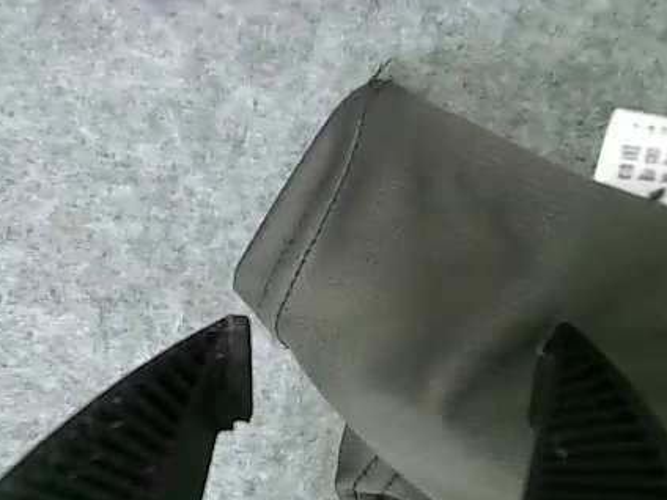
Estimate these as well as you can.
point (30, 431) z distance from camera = 19.2 centimetres.
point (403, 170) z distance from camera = 16.5 centimetres.
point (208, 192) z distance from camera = 17.4 centimetres.
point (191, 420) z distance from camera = 10.3 centimetres.
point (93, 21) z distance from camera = 16.3 centimetres.
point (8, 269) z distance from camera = 17.9 centimetres.
